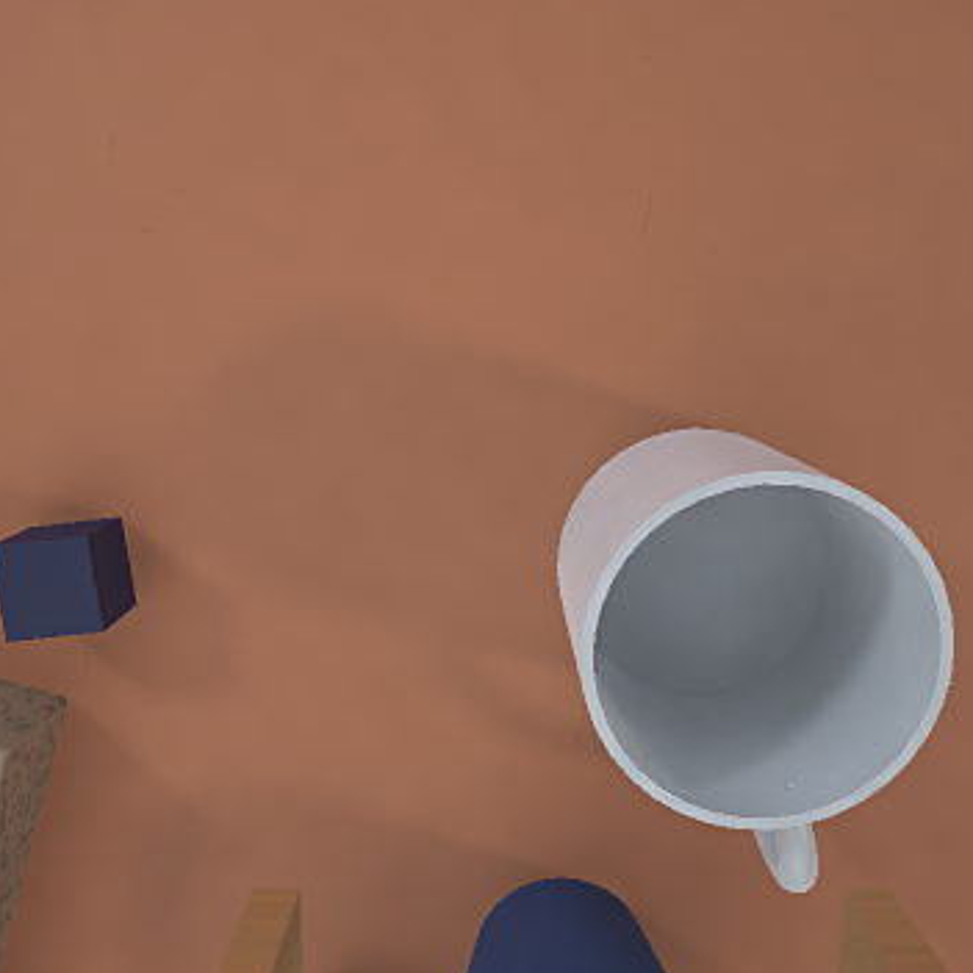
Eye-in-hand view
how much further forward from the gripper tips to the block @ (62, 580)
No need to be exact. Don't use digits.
seventeen centimetres
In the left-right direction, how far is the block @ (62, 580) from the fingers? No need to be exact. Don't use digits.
thirteen centimetres to the left
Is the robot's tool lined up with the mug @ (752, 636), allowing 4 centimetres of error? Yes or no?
no
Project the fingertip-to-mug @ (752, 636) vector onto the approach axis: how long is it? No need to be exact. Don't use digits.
twenty centimetres
